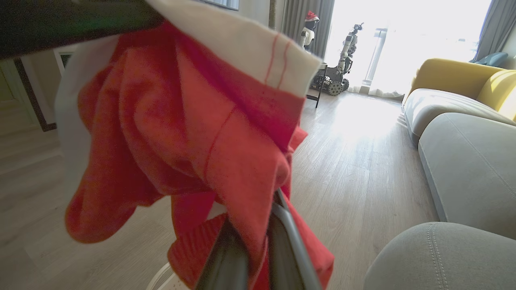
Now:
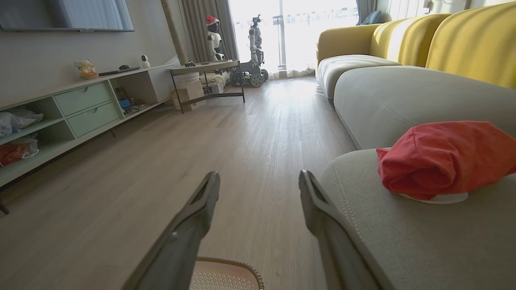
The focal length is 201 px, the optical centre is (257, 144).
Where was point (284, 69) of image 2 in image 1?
[367, 85]
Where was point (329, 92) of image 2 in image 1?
[416, 128]
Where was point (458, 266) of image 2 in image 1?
out of view
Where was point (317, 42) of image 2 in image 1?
[418, 68]
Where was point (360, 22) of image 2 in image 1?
[476, 60]
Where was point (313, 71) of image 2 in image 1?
[400, 96]
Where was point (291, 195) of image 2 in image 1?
[344, 227]
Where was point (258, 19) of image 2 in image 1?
[360, 27]
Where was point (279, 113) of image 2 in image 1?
[351, 131]
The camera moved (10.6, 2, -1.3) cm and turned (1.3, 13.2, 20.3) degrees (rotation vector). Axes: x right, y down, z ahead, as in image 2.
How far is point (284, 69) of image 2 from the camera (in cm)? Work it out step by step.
In image 1: (367, 85)
Lens distortion: small
Corrected for the turn = (367, 85) rotated by (-1.3, -13.2, -20.3) degrees = (290, 70)
Shift in x = 290 - 284 = 6 px, too small to triangulate
Estimated depth ≈ 372.9 cm
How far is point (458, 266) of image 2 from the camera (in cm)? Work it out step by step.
In image 1: out of view, so can't triangulate
Estimated depth ≈ 20.0 cm
